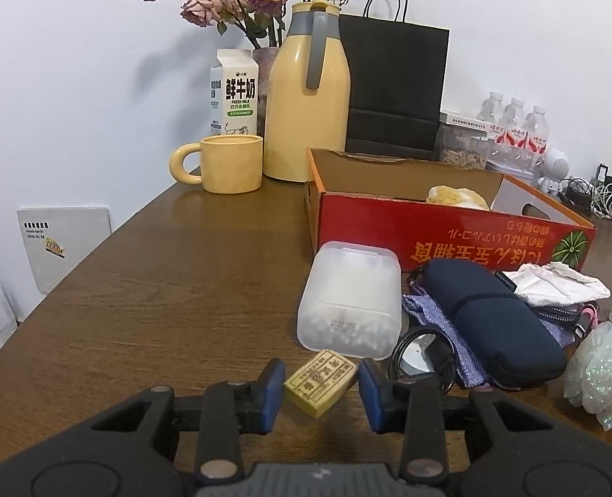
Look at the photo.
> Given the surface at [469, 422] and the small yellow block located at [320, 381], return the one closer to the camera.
I'd say the surface at [469, 422].
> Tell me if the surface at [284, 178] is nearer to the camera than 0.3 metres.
No
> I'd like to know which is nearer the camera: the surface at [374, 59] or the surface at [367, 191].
Pretty sure it's the surface at [367, 191].
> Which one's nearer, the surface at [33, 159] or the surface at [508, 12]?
the surface at [508, 12]
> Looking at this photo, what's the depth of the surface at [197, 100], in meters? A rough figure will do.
It's roughly 0.76 metres from the lens.
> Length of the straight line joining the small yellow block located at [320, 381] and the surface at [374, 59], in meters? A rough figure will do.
roughly 0.65 metres
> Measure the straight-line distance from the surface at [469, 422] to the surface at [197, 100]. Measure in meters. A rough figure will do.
Around 0.84 metres.
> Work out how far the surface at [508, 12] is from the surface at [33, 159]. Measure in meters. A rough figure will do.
approx 1.36 metres
